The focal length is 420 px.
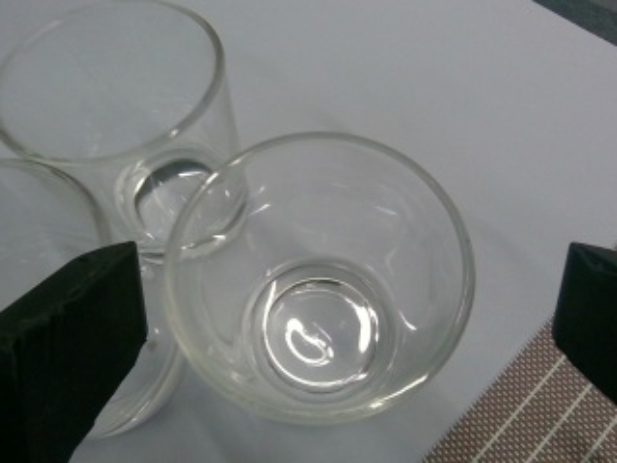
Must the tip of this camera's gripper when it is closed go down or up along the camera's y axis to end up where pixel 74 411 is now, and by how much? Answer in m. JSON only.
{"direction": "down", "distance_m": 0.022}

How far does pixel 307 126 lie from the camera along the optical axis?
22.6 centimetres

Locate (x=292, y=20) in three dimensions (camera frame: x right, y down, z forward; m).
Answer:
(-0.010, -0.135, 0.266)

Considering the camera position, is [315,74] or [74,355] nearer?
[74,355]

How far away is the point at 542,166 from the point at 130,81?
0.640 ft

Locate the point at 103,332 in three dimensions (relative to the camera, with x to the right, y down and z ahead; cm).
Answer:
(-3.5, 1.7, 7.1)

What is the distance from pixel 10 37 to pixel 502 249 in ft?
1.07

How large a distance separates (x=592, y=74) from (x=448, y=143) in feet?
0.34

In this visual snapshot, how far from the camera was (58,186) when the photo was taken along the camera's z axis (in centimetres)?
11.0

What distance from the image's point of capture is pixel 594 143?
0.21 metres

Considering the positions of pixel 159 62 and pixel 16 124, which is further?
pixel 159 62

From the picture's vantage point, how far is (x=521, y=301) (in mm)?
177

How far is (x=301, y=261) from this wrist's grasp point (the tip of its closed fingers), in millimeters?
78

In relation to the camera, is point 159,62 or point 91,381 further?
point 159,62

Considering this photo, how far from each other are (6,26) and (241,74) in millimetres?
175

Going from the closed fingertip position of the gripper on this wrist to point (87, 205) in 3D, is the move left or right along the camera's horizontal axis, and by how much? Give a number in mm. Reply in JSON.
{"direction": "left", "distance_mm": 64}

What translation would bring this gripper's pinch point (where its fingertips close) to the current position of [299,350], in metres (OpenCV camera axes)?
(-0.013, 0.042, 0.058)

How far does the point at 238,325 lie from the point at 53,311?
0.393ft

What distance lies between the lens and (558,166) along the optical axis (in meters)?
0.21

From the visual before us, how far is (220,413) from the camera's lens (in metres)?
0.16

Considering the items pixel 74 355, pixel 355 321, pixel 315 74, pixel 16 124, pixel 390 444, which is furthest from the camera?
pixel 315 74

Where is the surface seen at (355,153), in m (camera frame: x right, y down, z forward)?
(0.013, -0.022, 0.116)

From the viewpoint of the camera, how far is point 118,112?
0.17m

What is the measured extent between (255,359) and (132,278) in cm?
10.1

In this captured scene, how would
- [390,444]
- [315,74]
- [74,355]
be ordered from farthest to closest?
[315,74] > [390,444] > [74,355]

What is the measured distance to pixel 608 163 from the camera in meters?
0.21

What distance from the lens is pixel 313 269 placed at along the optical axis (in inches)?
7.36
